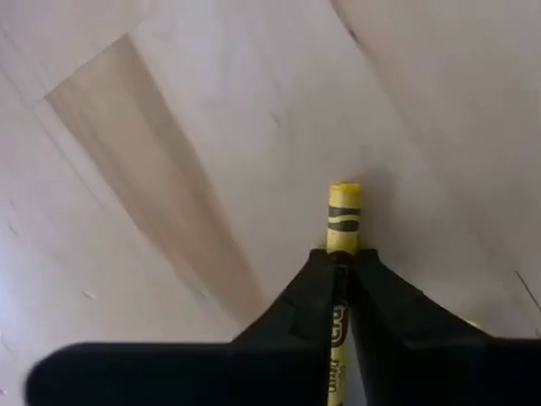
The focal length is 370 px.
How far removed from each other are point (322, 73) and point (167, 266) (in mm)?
68

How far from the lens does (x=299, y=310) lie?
6.8 centimetres

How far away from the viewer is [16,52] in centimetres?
10.1

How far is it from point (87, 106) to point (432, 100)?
0.089m

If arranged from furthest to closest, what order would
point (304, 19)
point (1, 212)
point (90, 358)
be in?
point (1, 212), point (304, 19), point (90, 358)

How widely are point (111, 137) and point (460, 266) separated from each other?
10.0 centimetres

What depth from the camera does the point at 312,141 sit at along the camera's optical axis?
9.3 centimetres

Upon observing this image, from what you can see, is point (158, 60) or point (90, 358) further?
point (158, 60)

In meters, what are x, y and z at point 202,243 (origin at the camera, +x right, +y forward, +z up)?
(-0.019, 0.104, -0.011)

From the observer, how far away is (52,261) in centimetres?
11.2

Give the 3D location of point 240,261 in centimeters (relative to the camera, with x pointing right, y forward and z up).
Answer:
(-0.8, 10.3, -1.6)

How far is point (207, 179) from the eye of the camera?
10.0cm

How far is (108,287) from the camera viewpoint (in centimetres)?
11.1

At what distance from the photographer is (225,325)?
10.8 cm

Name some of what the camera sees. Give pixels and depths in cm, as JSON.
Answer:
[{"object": "yellow crayon", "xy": [343, 220], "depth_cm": 9.1}]

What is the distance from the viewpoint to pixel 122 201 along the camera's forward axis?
0.105m

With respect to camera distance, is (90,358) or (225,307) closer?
(90,358)
